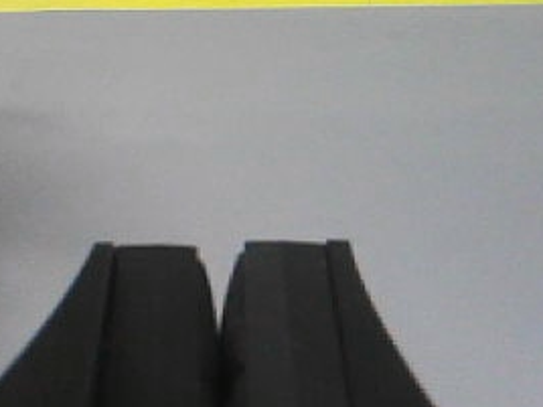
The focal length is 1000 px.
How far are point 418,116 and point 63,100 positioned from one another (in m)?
0.557

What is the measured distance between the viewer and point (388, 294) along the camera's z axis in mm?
1253

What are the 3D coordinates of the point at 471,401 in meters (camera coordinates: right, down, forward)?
(0.212, 0.209, 1.138)

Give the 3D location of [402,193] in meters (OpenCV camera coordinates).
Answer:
(0.175, -0.015, 1.369)

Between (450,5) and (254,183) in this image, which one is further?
(450,5)

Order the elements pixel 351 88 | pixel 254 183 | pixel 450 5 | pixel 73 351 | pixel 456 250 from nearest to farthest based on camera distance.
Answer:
pixel 73 351 < pixel 456 250 < pixel 254 183 < pixel 351 88 < pixel 450 5

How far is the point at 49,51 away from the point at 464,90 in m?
0.695

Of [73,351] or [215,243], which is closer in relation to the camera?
[73,351]

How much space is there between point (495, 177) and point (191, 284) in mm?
1292

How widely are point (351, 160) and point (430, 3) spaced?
416mm

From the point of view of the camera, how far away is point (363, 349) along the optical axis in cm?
11.0

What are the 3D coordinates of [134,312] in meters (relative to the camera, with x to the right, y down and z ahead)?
(-0.015, 0.012, 0.116)

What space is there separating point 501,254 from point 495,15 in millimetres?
519

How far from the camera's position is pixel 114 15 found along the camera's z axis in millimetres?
1742

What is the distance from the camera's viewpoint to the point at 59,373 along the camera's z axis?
10.2 centimetres

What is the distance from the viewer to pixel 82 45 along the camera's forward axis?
5.542 feet

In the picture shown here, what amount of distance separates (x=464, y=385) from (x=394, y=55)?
60.6cm

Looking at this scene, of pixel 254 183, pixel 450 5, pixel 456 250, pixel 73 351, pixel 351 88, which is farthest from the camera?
pixel 450 5

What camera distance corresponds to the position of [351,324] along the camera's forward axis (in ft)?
0.370

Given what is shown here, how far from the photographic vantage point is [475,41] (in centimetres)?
158.9

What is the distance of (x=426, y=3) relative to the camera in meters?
1.688

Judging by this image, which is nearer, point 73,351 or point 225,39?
point 73,351

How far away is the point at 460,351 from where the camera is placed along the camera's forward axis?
3.885ft
